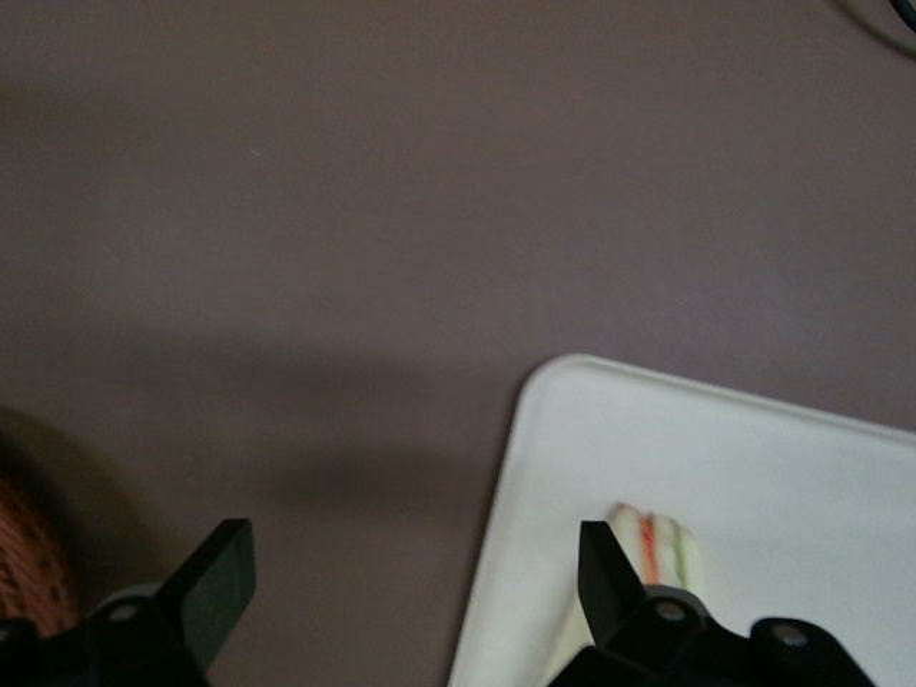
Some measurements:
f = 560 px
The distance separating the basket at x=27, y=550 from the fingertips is two hundred forty millimetres.
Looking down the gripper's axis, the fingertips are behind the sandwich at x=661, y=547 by one hundred thirty-eight millimetres.
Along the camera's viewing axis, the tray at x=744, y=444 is three hundred thirteen millimetres out.
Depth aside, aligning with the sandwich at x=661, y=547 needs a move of one hundred twenty-seven millimetres right and eighty-four millimetres down.
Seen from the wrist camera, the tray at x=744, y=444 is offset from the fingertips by one hundred seventy-four millimetres right.
